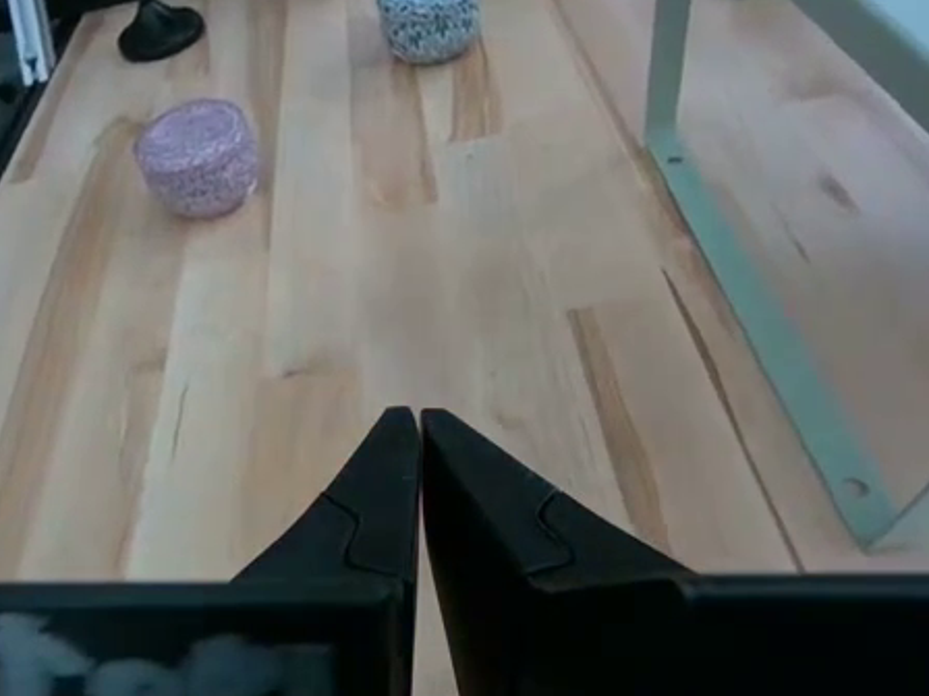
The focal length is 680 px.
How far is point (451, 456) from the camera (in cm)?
8.6
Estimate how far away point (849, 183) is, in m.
0.297
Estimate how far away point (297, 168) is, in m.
0.380
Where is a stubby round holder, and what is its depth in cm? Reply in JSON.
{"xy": [195, 150], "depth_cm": 34.0}
